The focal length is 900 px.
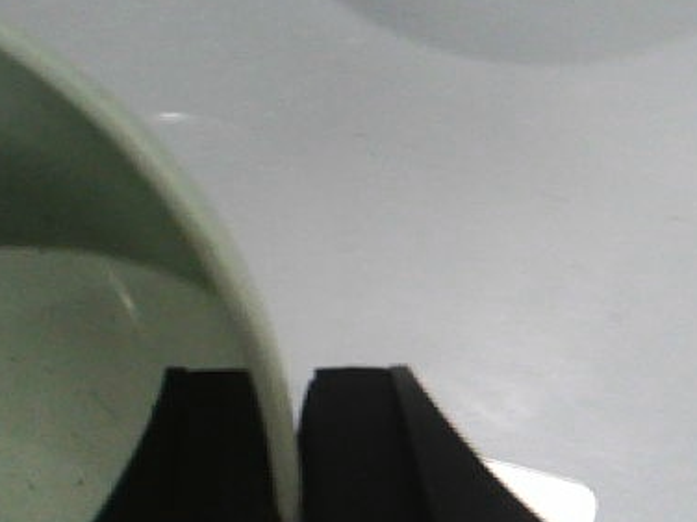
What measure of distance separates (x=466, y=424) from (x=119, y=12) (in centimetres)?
13.2

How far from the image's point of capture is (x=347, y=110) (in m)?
0.22

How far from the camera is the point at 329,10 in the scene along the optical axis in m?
0.22

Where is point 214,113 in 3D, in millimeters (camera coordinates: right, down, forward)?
(-33, -36, 220)

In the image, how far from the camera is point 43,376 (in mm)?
151

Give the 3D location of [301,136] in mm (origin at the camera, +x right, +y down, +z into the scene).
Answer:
(-12, -31, 220)

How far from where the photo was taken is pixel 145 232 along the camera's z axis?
15.0 cm

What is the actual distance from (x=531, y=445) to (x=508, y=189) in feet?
0.20

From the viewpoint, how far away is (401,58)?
219 mm

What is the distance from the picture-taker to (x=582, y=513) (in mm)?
225

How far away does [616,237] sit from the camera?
22.1 cm

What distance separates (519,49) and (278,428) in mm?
147

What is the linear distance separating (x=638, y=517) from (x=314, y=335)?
87 mm

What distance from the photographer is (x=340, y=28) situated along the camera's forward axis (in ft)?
0.72

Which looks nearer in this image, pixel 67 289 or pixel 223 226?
pixel 67 289

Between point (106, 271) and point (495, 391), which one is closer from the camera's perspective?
point (106, 271)

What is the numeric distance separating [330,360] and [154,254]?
0.08 metres

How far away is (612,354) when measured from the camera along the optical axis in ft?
0.73

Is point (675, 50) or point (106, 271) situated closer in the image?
point (106, 271)

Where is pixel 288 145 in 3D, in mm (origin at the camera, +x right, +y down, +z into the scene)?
(-15, -28, 220)
